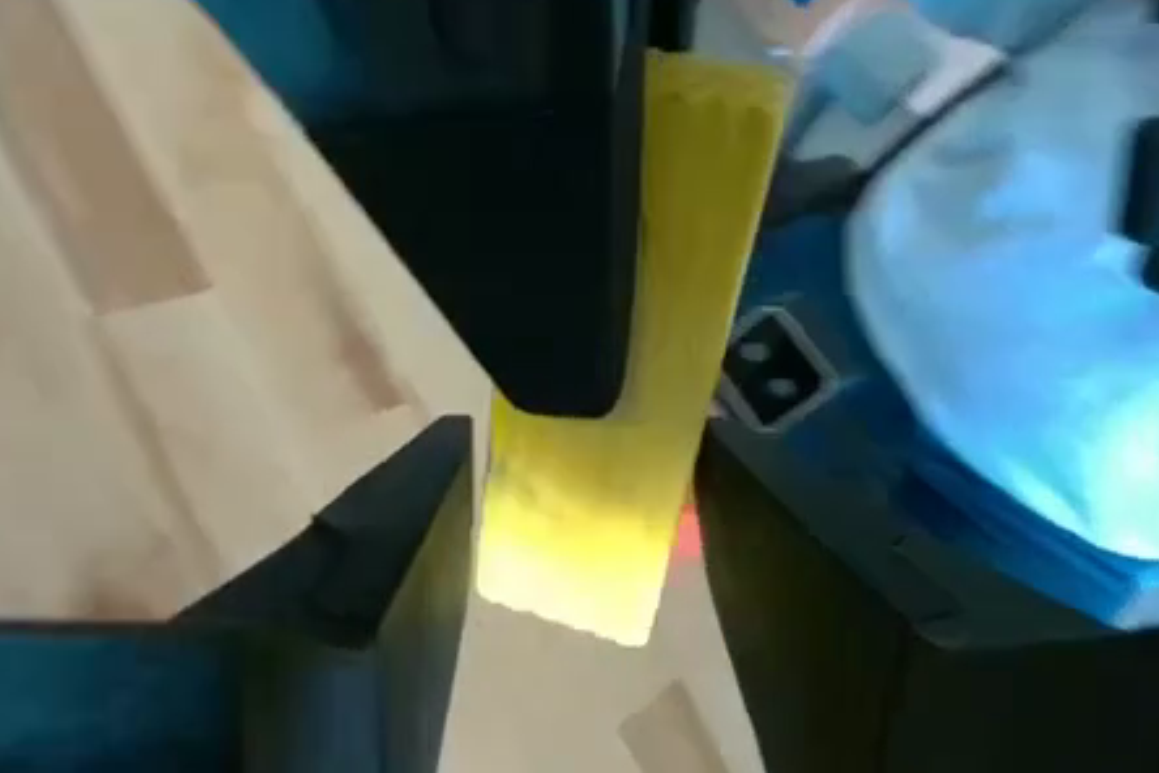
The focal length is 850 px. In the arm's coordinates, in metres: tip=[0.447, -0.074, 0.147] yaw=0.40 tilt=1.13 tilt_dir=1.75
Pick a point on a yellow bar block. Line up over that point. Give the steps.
Yellow bar block: pixel (591, 476)
Spot straight below the gripper: (596, 460)
Error right in the image ≈ -0.005 m
Error up in the image ≈ -0.008 m
Image right, in the arm's axes = (cos(yaw), sin(yaw)) = (cos(0.40), sin(0.40)) = (0.921, 0.389)
Image up, in the arm's axes = (-sin(yaw), cos(yaw)) = (-0.389, 0.921)
Move = error right × image right + error up × image up = -0.005 × (0.921, 0.389) + (-0.008) × (-0.389, 0.921) = (-0.001, -0.009) m
New position = tip + move = (0.447, -0.074) + (-0.001, -0.009) = (0.446, -0.083) m
Length of the move = √((-0.001)² + (-0.009)²) = 0.009 m
Lined up to begin with (within 0.02 m)? 0.009 < 0.02, so yes
